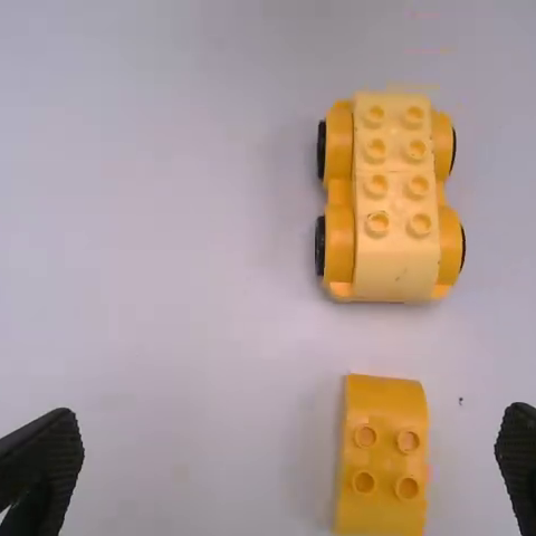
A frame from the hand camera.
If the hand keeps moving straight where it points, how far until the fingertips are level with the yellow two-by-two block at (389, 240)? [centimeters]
8.5
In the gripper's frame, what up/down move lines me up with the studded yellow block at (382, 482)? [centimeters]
down by 6.7
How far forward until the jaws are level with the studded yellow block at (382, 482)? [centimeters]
3.9
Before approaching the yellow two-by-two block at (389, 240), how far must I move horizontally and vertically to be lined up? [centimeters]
right by 3.8; up by 1.0
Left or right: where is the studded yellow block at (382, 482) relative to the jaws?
right
